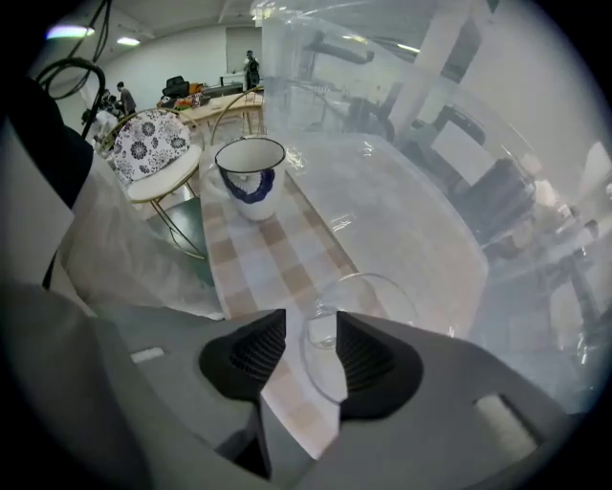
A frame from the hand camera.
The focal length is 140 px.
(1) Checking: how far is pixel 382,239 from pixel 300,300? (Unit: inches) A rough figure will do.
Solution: roughly 7 inches
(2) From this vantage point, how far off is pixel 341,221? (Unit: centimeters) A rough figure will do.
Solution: roughly 23 centimeters
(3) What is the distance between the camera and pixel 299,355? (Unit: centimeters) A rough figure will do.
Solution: roughly 14 centimeters
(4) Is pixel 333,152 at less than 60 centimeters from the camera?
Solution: yep
